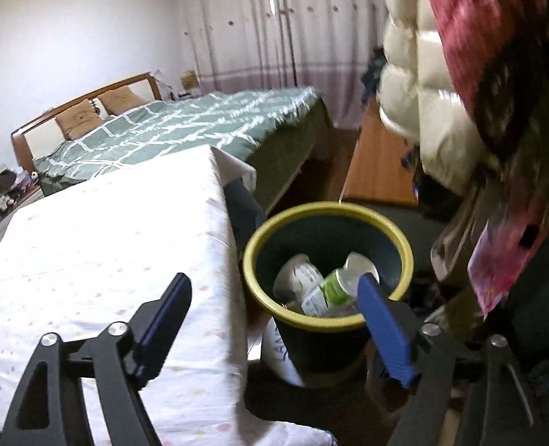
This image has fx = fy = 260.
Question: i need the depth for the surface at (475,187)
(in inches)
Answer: around 10.8 in

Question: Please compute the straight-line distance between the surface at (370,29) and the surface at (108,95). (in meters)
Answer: around 2.946 m

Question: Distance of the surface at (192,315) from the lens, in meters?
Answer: around 0.235 m

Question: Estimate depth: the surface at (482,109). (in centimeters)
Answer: around 17.9 cm

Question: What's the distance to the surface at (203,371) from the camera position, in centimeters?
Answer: around 18.8 cm

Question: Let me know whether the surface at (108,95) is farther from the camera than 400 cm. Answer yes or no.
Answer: no

